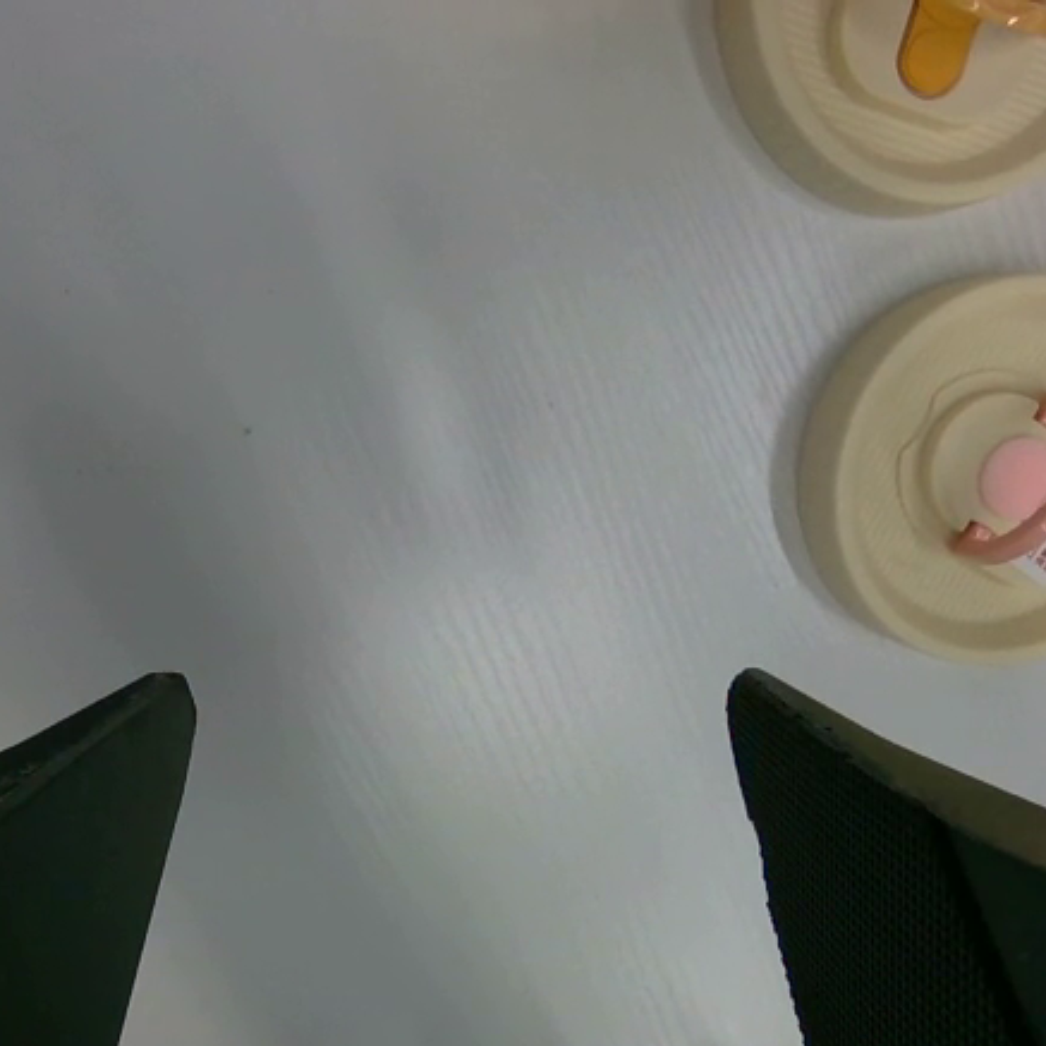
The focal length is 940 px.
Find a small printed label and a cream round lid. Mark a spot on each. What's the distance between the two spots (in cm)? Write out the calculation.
Small printed label: at (1042, 568), depth ≈ 27.8 cm
Cream round lid: at (999, 444), depth ≈ 26.8 cm
Offset in the image plane ≈ 4.1 cm
Depth offset = 27.8 − 26.8 = 1.0 cm
Distance = √(offset in the image plane² + depth offset²) = √(4.1² + 1.0²) = 4.2 cm
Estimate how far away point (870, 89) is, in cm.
24.4
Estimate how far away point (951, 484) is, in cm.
27.1
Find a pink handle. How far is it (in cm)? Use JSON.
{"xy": [977, 544], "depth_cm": 27.1}
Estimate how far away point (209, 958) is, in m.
0.29
